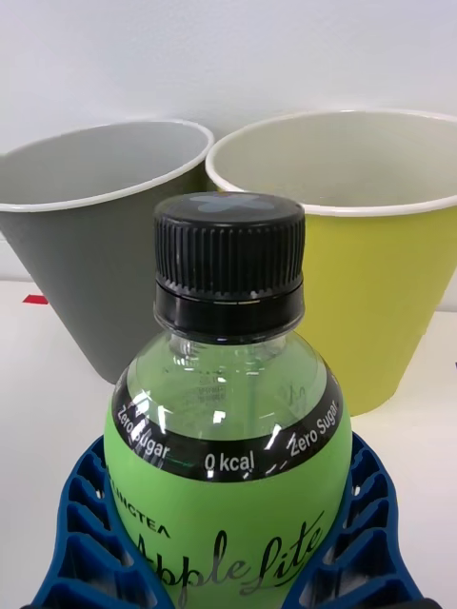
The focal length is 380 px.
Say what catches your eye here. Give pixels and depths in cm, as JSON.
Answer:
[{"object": "light green bin", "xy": [382, 257], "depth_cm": 21.9}, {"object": "gray bin", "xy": [89, 242], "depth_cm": 27.0}, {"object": "PET bottle", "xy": [227, 447], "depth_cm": 8.0}]

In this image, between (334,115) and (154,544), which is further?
(334,115)

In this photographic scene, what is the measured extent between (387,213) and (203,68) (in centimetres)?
25.3

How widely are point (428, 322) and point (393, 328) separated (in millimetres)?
51

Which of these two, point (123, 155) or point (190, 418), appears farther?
point (123, 155)

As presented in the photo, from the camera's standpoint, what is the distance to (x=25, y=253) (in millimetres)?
293

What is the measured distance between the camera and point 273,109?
0.35 metres

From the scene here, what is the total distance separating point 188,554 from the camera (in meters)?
0.09

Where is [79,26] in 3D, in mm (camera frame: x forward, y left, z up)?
(348, 137, 265)

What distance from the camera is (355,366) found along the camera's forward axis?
30.4 centimetres

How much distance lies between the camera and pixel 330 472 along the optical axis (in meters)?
0.09

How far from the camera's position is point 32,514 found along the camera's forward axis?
0.32m

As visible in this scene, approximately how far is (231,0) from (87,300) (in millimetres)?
279

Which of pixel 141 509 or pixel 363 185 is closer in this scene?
pixel 141 509

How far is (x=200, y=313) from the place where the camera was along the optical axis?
81mm

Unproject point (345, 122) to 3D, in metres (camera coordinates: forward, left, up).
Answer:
(0.335, -0.109, 0.167)

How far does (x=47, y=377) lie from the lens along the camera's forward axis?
0.44 metres

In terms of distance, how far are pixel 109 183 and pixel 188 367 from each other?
379mm
